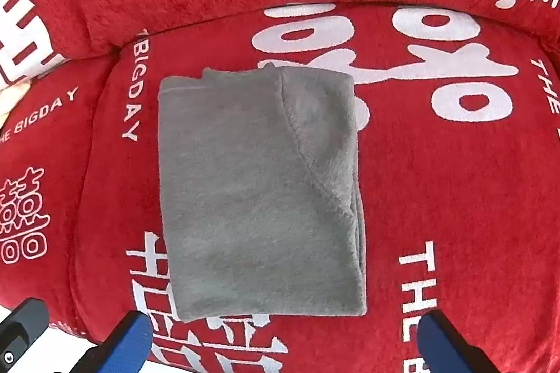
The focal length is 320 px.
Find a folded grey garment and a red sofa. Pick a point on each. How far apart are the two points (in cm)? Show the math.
Folded grey garment: pixel (262, 191), depth ≈ 30.3 cm
Red sofa: pixel (470, 191), depth ≈ 31.1 cm
Difference in the image plane ≈ 23.1 cm
Depth difference = 31.1 - 30.3 = 0.8 cm
Distance = sqrt(difference in the image plane^2 + depth difference^2) = sqrt(23.1^2 + 0.8^2) = 23.1 cm
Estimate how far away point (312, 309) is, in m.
0.297
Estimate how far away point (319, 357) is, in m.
0.341
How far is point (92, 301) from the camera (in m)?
0.412
